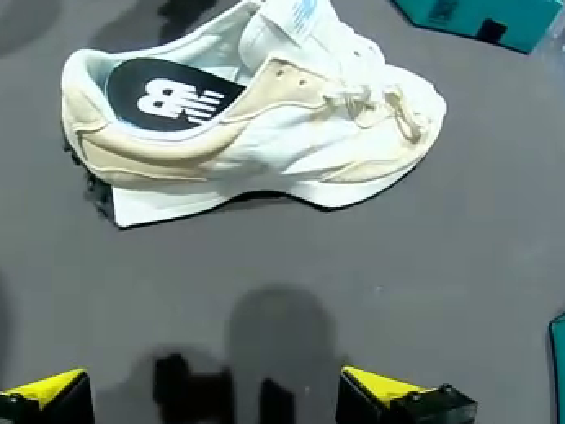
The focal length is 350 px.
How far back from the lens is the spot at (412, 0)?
Looks like 16 inches.
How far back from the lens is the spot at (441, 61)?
Looks like 15 inches.
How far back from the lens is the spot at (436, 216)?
Looks like 11 inches.
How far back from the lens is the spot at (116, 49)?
Looks like 12 inches.
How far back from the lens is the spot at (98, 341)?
Looks like 8 inches.
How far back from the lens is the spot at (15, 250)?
Looks like 8 inches.
